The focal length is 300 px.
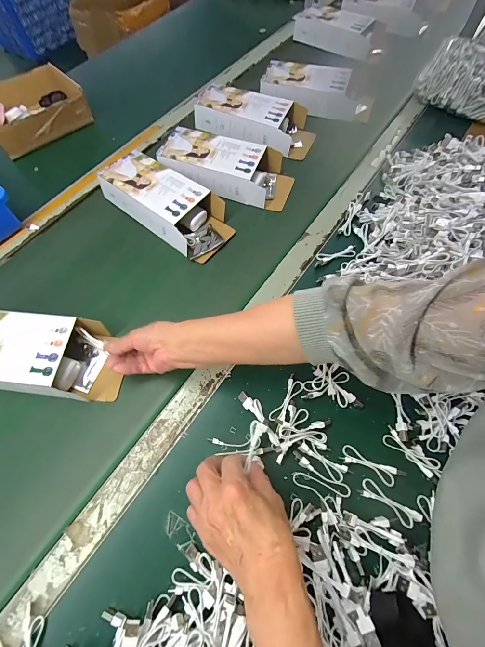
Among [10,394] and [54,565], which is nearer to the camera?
[54,565]

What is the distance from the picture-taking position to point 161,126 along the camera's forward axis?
2.171 ft

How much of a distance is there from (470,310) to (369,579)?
29.4 centimetres

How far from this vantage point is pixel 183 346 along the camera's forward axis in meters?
0.345

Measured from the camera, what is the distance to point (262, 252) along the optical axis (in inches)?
21.81

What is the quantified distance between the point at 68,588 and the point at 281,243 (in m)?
0.559

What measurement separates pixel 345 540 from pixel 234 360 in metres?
0.227

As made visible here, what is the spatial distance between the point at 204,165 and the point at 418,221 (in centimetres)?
37.1

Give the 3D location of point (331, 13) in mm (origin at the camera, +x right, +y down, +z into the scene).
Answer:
(233, -818, 775)

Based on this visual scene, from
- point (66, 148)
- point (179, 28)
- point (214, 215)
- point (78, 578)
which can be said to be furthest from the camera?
point (179, 28)

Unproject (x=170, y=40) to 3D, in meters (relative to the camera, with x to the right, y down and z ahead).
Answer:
(-0.257, -1.005, 1.030)

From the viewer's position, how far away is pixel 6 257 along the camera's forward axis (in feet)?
1.675

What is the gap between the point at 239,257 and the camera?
55.1 centimetres

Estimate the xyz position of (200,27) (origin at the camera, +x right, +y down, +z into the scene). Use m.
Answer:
(-0.148, -1.028, 1.011)

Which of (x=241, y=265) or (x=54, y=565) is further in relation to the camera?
(x=241, y=265)

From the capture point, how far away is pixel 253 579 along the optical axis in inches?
9.36

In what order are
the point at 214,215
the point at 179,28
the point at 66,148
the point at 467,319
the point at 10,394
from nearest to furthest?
the point at 467,319, the point at 10,394, the point at 214,215, the point at 66,148, the point at 179,28

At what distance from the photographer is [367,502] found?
0.349m

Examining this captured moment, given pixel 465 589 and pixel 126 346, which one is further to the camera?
pixel 126 346

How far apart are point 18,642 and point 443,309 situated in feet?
1.703

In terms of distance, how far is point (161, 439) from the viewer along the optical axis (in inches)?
15.17

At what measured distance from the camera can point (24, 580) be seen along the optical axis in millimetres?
323

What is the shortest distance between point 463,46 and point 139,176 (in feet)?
2.220
